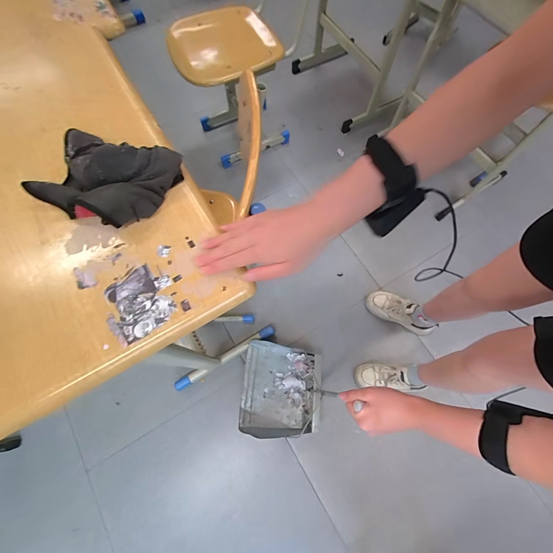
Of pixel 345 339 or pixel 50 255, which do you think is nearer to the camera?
pixel 50 255

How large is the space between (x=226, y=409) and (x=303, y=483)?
336 millimetres

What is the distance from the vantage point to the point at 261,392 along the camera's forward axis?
0.978m

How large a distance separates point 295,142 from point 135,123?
106.7 cm

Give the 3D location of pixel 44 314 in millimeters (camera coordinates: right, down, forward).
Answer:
(-271, 44, 337)

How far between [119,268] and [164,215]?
89mm

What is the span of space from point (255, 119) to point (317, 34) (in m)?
1.388

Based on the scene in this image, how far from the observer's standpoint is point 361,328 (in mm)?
1083

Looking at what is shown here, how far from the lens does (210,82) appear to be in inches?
36.13

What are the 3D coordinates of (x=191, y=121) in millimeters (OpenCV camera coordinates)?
(-411, -750, 1397)

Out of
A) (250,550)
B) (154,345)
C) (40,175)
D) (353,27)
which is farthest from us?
(353,27)

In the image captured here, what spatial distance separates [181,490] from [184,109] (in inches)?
60.03

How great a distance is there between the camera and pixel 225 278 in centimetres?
35.4

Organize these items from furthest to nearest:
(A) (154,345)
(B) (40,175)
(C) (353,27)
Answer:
1. (C) (353,27)
2. (B) (40,175)
3. (A) (154,345)

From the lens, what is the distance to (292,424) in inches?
37.85

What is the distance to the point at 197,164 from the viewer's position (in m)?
1.296

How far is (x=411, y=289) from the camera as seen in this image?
1145mm

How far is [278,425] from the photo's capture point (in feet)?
3.135

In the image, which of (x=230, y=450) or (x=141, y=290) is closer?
(x=141, y=290)

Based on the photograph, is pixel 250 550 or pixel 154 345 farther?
pixel 250 550

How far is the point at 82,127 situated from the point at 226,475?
100.7 cm

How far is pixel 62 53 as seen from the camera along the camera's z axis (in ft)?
1.633

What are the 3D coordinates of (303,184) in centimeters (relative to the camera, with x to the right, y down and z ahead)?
(12.1, -41.9, 130.7)
